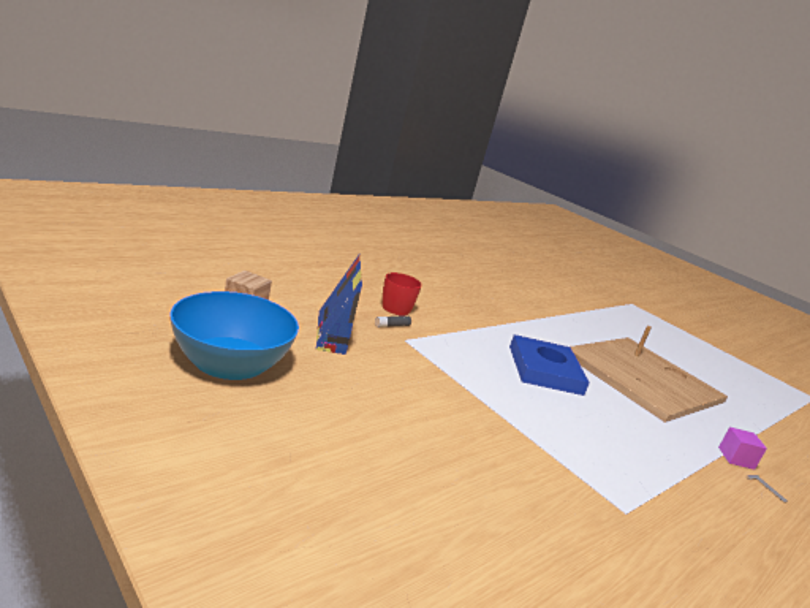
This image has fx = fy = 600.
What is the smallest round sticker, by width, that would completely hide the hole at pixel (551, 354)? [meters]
0.041 metres.
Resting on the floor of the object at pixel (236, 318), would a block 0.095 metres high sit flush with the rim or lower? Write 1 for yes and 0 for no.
0
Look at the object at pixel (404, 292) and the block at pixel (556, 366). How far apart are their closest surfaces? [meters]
0.142 metres.
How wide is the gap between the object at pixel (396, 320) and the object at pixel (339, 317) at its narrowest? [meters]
0.038 metres.
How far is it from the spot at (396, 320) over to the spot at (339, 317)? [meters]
0.131 metres.
